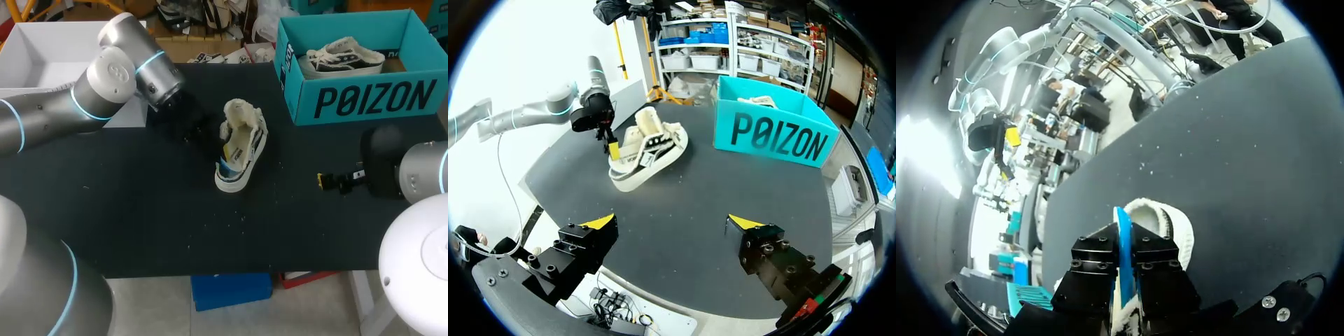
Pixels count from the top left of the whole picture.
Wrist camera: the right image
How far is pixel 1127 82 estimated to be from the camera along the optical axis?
3.674ft

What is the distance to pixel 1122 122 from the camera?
6.075ft

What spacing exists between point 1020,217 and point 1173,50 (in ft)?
11.748

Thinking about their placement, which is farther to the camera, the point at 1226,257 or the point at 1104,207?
the point at 1104,207

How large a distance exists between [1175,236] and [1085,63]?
13.352ft

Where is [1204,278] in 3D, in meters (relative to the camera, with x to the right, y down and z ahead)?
(0.080, 0.106, 0.103)

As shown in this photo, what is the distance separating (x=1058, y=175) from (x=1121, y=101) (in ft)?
6.808

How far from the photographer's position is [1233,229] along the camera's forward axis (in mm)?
104

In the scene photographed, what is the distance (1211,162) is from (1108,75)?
3.789 meters

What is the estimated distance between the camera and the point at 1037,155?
3515 millimetres

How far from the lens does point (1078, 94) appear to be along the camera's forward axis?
2180 millimetres

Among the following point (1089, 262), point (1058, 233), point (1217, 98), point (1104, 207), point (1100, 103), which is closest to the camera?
point (1089, 262)

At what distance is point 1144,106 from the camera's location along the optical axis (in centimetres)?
103.2

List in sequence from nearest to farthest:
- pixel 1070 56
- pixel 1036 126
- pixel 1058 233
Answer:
pixel 1058 233 < pixel 1036 126 < pixel 1070 56

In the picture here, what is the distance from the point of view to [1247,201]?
102 millimetres

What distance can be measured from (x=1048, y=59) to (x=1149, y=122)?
5.738 metres

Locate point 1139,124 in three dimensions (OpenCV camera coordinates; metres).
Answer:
(0.031, -0.093, 0.277)

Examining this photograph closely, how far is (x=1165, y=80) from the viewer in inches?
31.55

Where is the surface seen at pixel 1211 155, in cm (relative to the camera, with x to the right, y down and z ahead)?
(10.0, -2.0, 14.8)

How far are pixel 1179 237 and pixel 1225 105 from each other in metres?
0.172

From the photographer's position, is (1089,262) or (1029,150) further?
(1029,150)

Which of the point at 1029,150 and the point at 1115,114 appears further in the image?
the point at 1029,150

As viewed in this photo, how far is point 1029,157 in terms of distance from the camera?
336.4 centimetres
